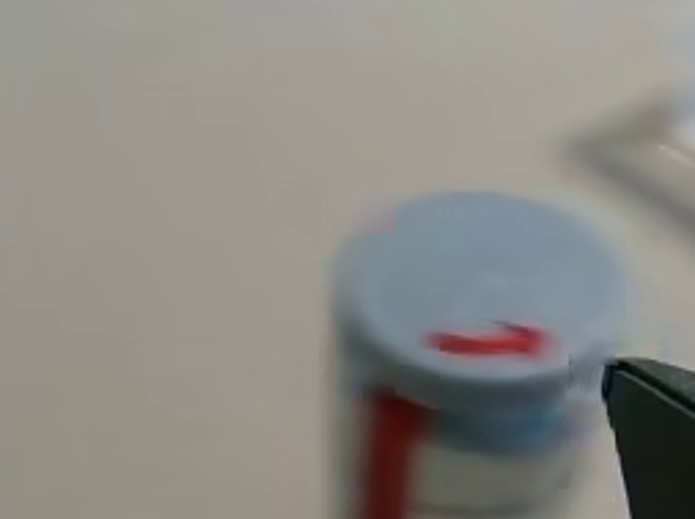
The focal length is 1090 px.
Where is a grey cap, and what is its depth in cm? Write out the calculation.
Pixel: (479, 297)
Endpoints: (336, 302), (624, 302)
Apparent span = 624 - 336 = 288 px
Real span ≈ 4.8 cm
Distance = focal length * real span / apparent span = 1090 * 4.8 / 288 = 18.2 cm
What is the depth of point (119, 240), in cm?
38.0
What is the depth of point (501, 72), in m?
0.434
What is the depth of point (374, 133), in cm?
41.3
